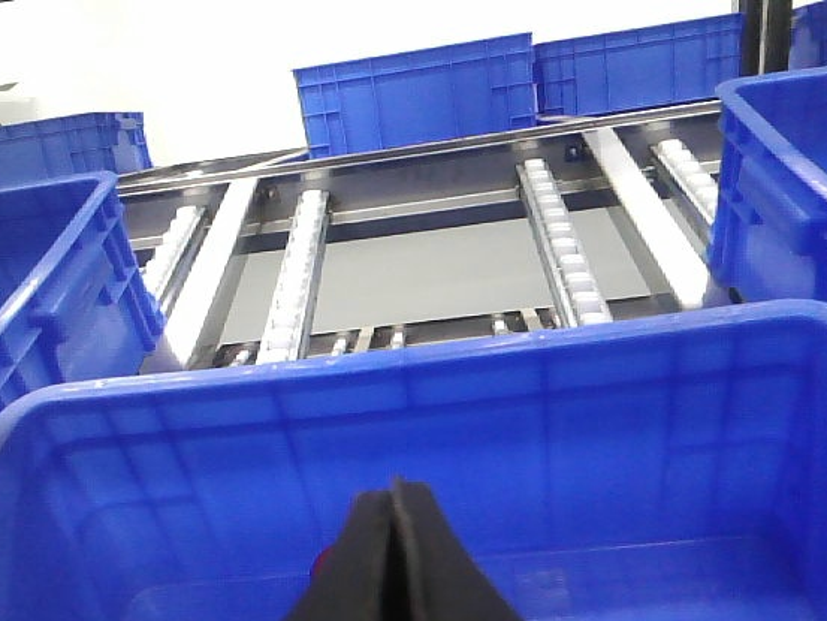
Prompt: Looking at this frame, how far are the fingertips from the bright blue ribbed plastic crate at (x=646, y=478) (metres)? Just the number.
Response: 0.339

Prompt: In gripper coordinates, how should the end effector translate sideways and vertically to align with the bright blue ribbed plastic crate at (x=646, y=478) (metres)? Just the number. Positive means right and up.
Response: [0.147, -0.148]

